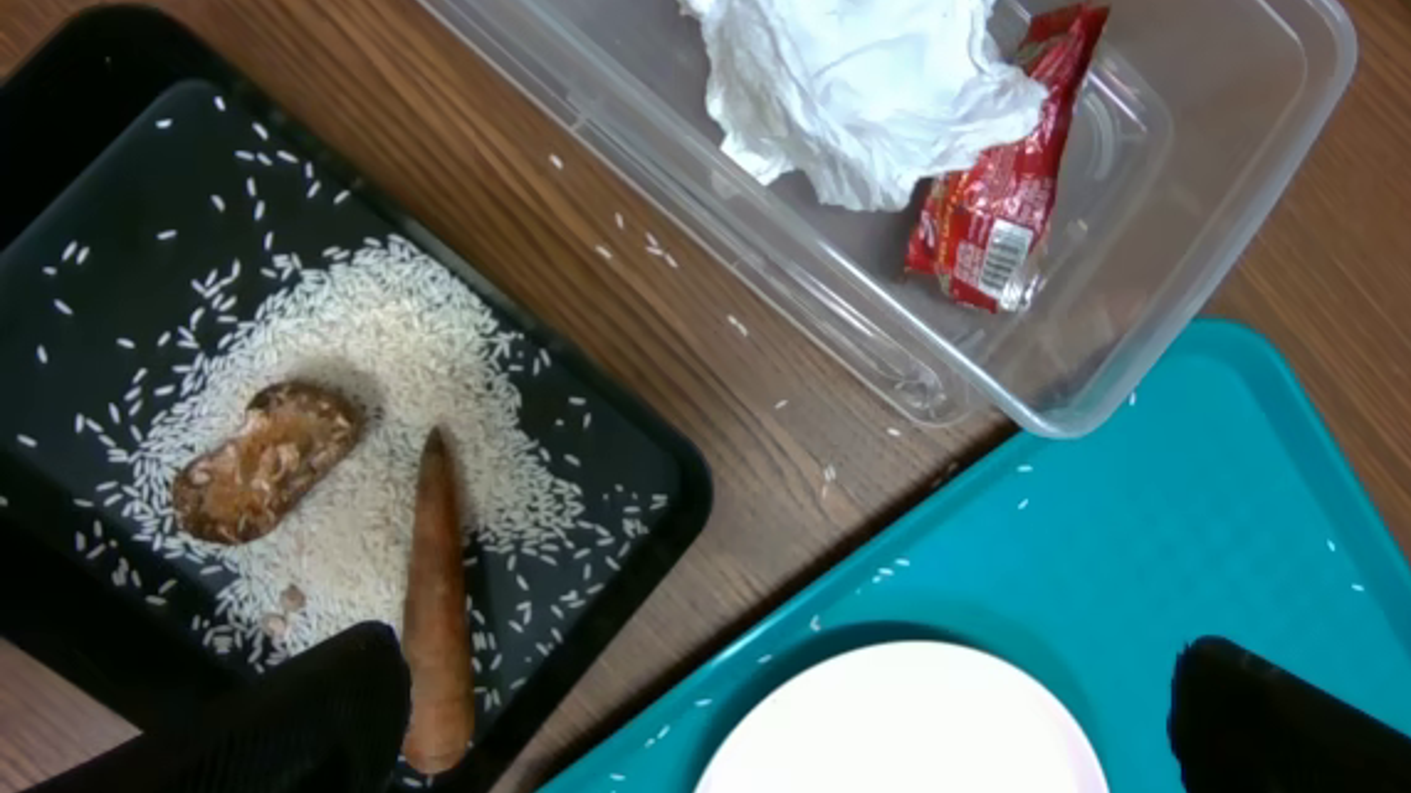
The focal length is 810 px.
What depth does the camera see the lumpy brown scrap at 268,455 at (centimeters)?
Roughly 27.9 cm.
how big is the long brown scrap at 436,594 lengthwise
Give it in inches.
Roughly 4.9 in.
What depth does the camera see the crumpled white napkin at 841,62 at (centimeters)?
Roughly 30.0 cm.
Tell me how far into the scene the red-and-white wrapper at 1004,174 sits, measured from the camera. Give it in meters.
Roughly 0.331 m.
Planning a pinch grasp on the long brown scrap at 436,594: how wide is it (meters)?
Roughly 0.021 m.
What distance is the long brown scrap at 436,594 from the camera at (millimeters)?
Roughly 294 mm.
